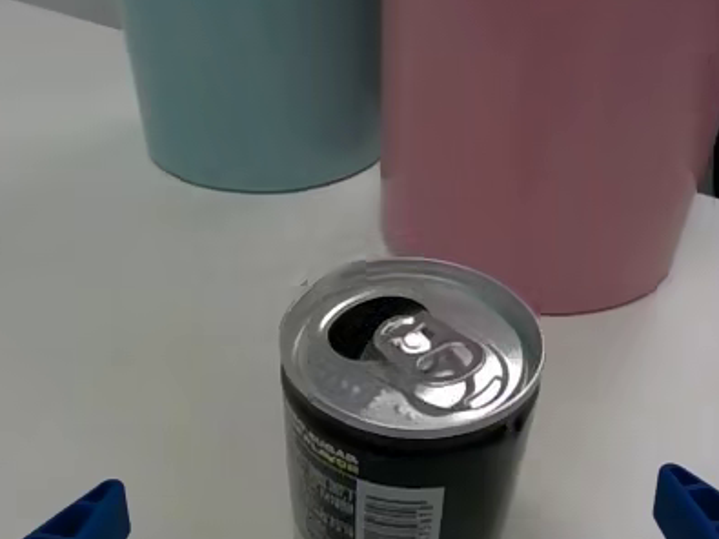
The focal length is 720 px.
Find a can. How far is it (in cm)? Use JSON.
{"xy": [406, 477], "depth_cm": 12.8}
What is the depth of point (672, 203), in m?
0.297
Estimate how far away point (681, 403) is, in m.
0.274
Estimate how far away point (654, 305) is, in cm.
32.3
